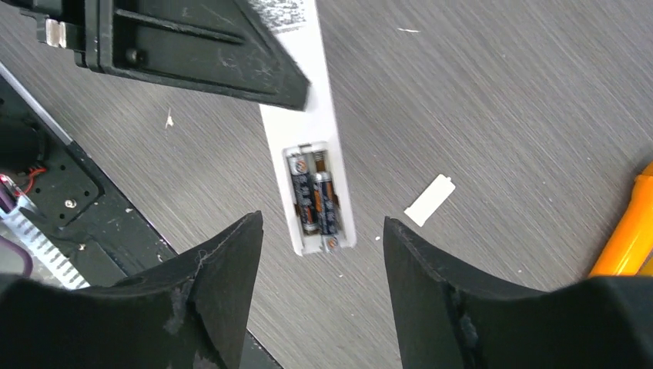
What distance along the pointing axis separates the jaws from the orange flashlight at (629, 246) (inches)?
3.7 in

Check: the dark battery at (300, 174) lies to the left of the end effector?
yes

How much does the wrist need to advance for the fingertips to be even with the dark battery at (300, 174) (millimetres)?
31 mm

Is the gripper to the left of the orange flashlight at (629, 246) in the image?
yes

